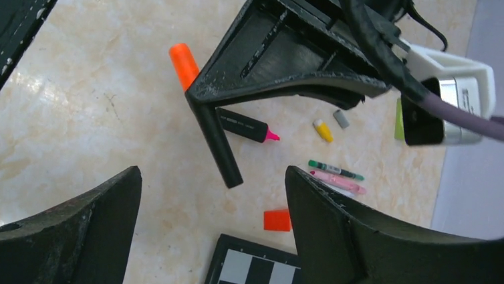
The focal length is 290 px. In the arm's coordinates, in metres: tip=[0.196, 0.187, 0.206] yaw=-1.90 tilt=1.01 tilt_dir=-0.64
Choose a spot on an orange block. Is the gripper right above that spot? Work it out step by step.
Orange block: at (276, 217)
Spot straight below the gripper: (138, 164)
Offset right in the image: about 0.179 m
Offset up in the image: about -0.071 m
Image right, in the arm's axes = (cos(yaw), sin(yaw)) = (cos(-1.90), sin(-1.90)) = (-0.323, -0.946)
Image up, in the arm's axes = (-sin(yaw), cos(yaw)) = (0.946, -0.323)
Move = offset right * image right + offset up * image up = 0.179 * (-0.323, -0.946) + (-0.071) * (0.946, -0.323) = (-0.125, -0.146) m
Goal = tip + move = (0.196, 0.187) + (-0.125, -0.146) = (0.071, 0.041) m
Distance to move = sqrt((-0.125)^2 + (-0.146)^2) = 0.192 m
Lined up (within 0.02 m)? 0.192 >= 0.02, so no
